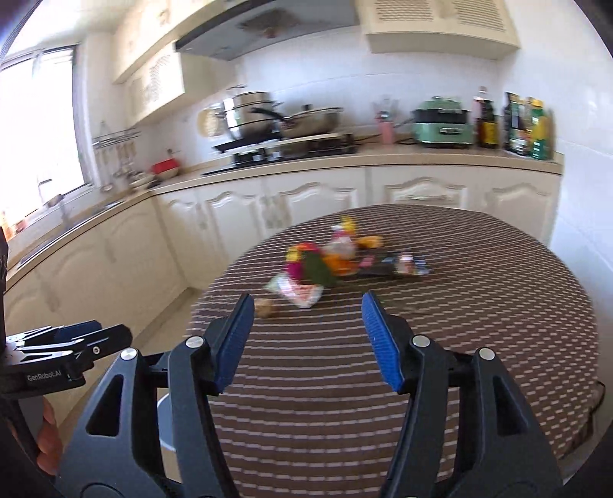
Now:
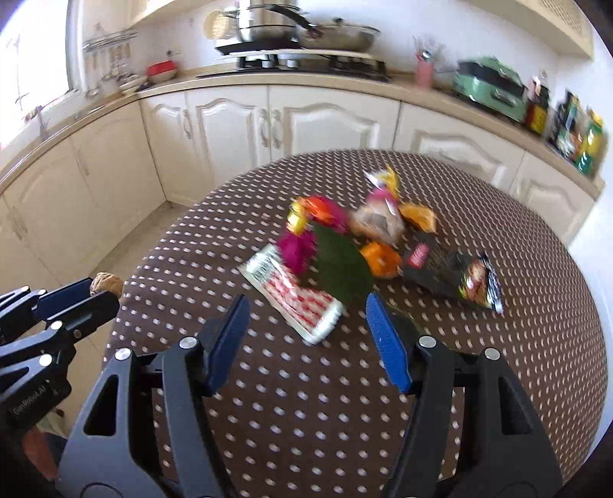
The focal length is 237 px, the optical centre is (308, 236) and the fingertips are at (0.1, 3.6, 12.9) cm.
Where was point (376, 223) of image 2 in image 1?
[341, 248]
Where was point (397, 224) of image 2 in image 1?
[354, 247]
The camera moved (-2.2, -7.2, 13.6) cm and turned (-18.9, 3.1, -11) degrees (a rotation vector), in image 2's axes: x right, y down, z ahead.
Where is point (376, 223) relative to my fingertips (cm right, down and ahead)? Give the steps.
Match in image 1: (341, 248)
Lens distortion: small
With the camera's turn undone = (341, 248) rotated by (18.9, -3.1, 11) degrees = (334, 174)
Disparity in y = 174 - 223 = -49 px
Pixels from centre = 174 - 236 = -62 px
Depth = (focal length · move down - pixels from centre · move ahead) / disparity = (237 · (-7.2) - (-62) · 13.6) / (-49) = (-1706.4 - (-843.2)) / (-49) = -863.2 / (-49) = 17.6 cm
Right of the camera = (x - centre x) · depth / focal length = (376 - 308) · 17.6 / 237 = 5.0 cm
Down from the camera = (y - centre y) · depth / focal length = (223 - 236) · 17.6 / 237 = -1.0 cm
Offset = (right, down, depth) - fingertips = (5.0, -1.0, 17.6) - (0.1, 3.6, 12.9) = (4.9, -4.6, 4.7) cm
Between the fingers? no
